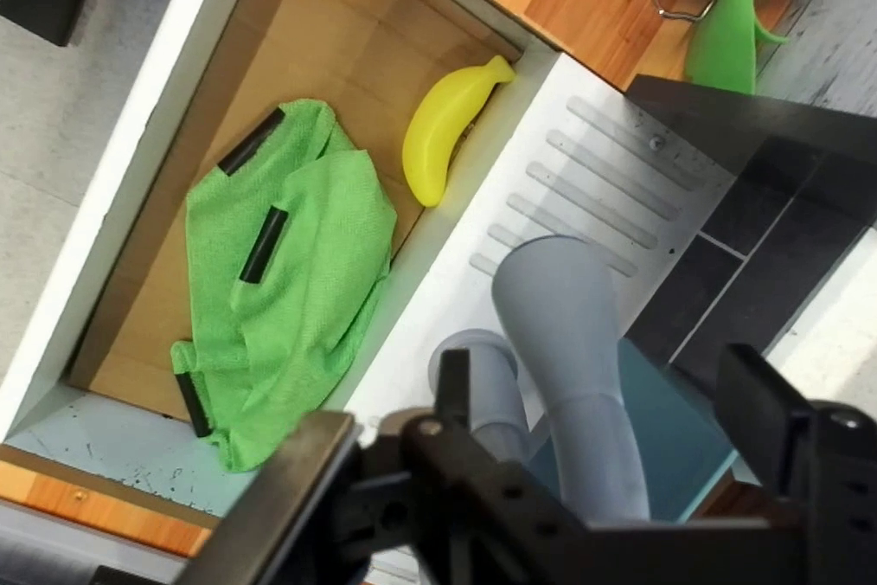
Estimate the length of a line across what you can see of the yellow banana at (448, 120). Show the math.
Physical span ≈ 8.4 cm
Edges: (409, 187), (482, 64)
Apparent span = √((482 − 409)² + (187 − 64)²) = 143 px
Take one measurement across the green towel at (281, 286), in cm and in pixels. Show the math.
Physical span ≈ 11.9 cm
Edges: (188, 277), (379, 297)
Apparent span = √((379 − 188)² + (297 − 277)²) = 192 px
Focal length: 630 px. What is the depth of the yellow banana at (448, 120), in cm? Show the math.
Depth = focal length × physical span / apparent span = 630 × 8.4 / 143 = 37.0 cm
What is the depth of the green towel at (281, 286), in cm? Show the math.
Depth = focal length × physical span / apparent span = 630 × 11.9 / 192 = 39.0 cm
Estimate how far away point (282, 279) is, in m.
0.382
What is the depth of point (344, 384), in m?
0.374
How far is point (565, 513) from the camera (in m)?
0.089
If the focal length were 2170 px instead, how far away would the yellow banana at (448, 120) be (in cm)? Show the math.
Depth = focal length × physical span / apparent span = 2170 × 8.4 / 143 = 127.5 cm
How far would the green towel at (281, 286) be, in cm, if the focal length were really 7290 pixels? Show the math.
Depth = focal length × physical span / apparent span = 7290 × 11.9 / 192 = 451.8 cm
